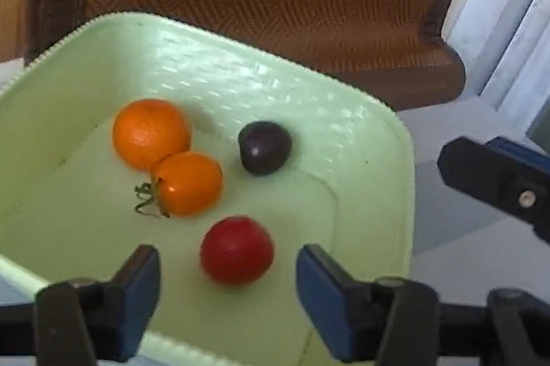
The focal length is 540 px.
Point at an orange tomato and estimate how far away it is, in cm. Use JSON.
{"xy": [149, 130], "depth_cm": 24.4}
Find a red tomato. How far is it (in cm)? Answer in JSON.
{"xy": [236, 253], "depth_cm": 20.9}
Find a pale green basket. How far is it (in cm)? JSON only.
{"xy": [29, 189], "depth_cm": 22.7}
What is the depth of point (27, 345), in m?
0.09
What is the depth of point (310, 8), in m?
0.39
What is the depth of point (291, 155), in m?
0.29
